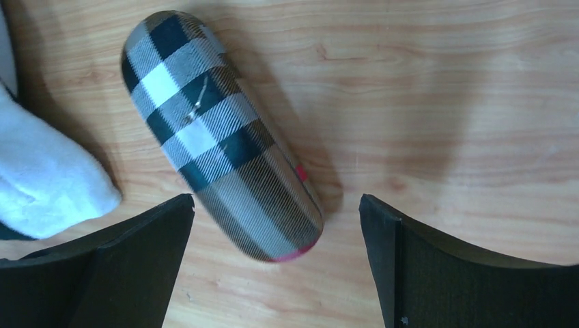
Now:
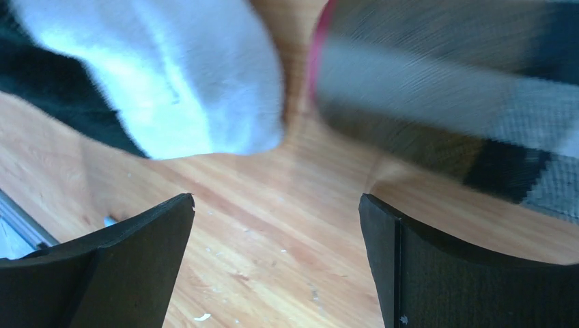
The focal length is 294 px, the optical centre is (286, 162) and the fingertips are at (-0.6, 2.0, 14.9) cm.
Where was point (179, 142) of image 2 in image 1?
[50, 223]
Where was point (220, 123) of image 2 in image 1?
[68, 204]
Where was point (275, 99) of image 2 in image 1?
[98, 179]
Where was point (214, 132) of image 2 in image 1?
[68, 210]
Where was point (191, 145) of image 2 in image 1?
[59, 222]
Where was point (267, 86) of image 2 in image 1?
[88, 173]
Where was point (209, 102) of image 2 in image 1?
[53, 194]
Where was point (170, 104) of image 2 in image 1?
[28, 203]
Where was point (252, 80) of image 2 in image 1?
[75, 174]
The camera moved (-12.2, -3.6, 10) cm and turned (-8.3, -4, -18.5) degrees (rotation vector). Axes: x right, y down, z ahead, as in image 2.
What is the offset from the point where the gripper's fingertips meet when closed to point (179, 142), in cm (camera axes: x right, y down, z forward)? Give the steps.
In image 1: (50, 223)
Lens distortion: small
Corrected for the turn = (50, 223) rotated by (8.3, 4, 18.5) degrees = (82, 108)
Parallax in x = 82 - 179 = -97 px
Pixels from centre = 82 - 286 = -204 px
Depth = (focal length · move right - pixels from centre · move ahead) / parallax = (294 · (-12.2) - (-204) · 10) / (-97) = (-3586.8 - (-2040)) / (-97) = -1546.8 / (-97) = 15.9 cm
Right of the camera = (x - centre x) · depth / focal length = (179 - 286) · 15.9 / 294 = -5.8 cm
Down from the camera = (y - centre y) · depth / focal length = (142 - 162) · 15.9 / 294 = -1.1 cm
Offset = (right, down, depth) - fingertips = (-5.8, -1.1, 15.9) - (-0.6, 2.0, 14.9) = (-5.2, -3.1, 1.0) cm
Between the fingers? no
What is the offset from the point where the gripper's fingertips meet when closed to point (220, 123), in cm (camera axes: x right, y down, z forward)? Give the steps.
In image 1: (68, 204)
Lens distortion: small
Corrected for the turn = (68, 204) rotated by (8.3, 4, 18.5) degrees = (101, 96)
Parallax in x = 101 - 220 = -119 px
Pixels from centre = 101 - 286 = -185 px
Depth = (focal length · move right - pixels from centre · move ahead) / parallax = (294 · (-12.2) - (-185) · 10) / (-119) = (-3586.8 - (-1850)) / (-119) = -1736.8 / (-119) = 14.6 cm
Right of the camera = (x - centre x) · depth / focal length = (220 - 286) · 14.6 / 294 = -3.3 cm
Down from the camera = (y - centre y) · depth / focal length = (123 - 162) · 14.6 / 294 = -1.9 cm
Offset = (right, down, depth) - fingertips = (-3.3, -1.9, 14.6) - (-0.6, 2.0, 14.9) = (-2.7, -3.9, -0.3) cm
Between the fingers? no
